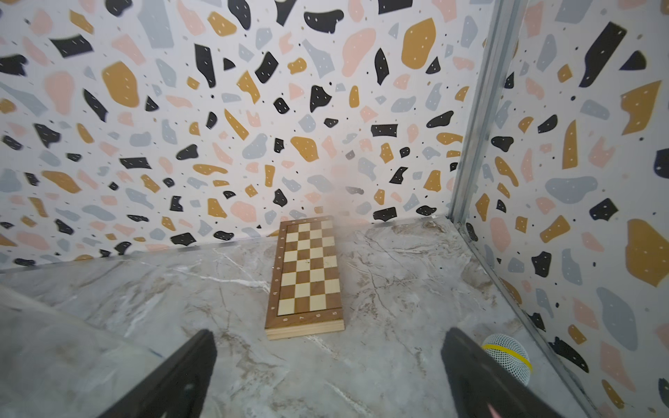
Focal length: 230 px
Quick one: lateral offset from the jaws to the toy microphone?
206 mm to the right.
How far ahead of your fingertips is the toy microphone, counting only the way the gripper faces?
Approximately 111 mm.
